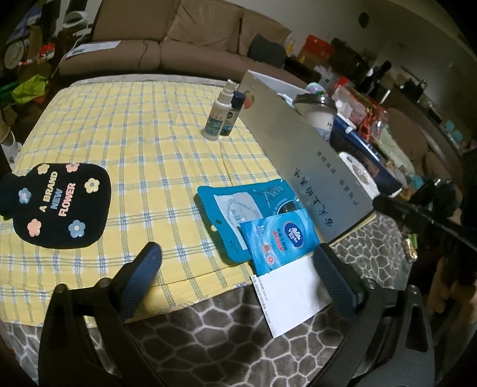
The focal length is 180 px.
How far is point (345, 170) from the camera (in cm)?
21.5
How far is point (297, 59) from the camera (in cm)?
153.7
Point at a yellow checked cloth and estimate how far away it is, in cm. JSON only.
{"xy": [139, 131], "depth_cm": 26.6}
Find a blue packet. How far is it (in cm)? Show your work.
Position in the image: (277, 239)
Edges: (273, 215), (289, 262)
Apparent span = √((289 - 273)² + (262 - 215)²) = 50 px
Physical span ≈ 6.4 cm
Depth = focal length × physical span / apparent span = 180 × 6.4 / 50 = 23.0 cm
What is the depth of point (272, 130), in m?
0.330
